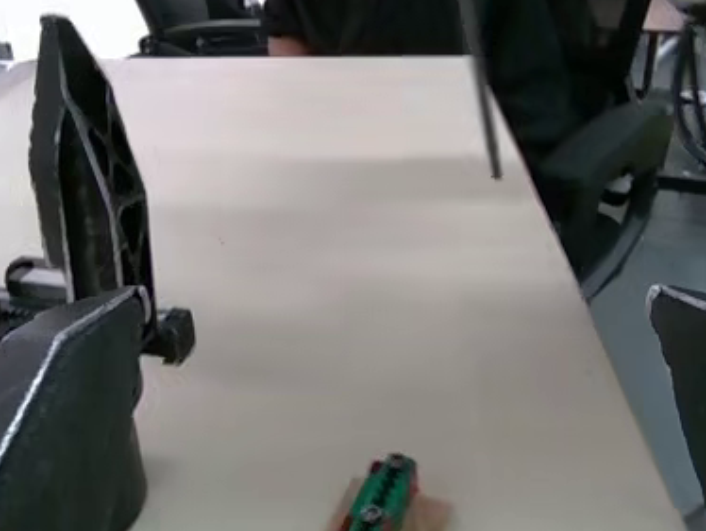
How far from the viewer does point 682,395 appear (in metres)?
0.092

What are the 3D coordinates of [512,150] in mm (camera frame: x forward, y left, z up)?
(451, -96, 70)

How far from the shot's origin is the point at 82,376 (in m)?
0.078

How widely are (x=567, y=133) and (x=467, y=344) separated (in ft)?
2.251

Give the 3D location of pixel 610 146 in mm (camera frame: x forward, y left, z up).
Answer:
(868, -300, 139)

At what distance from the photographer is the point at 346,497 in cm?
21.2

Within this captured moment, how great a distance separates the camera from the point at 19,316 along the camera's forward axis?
0.656 ft

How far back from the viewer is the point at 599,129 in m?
0.903

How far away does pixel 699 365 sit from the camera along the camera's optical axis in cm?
8.8

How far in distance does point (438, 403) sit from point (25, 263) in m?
0.136

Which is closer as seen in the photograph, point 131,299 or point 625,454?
point 131,299

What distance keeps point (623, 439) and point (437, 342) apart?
0.249 ft

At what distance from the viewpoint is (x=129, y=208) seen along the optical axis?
0.552 ft

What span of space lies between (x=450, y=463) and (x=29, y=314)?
0.128m

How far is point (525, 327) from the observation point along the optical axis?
0.287 m

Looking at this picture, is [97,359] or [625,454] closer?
[97,359]

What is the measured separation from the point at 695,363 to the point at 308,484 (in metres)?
0.149

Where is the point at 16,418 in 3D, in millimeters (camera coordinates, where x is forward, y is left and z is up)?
(65, 30, -14)

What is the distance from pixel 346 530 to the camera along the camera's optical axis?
0.192m

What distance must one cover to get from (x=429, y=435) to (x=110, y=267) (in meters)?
0.117
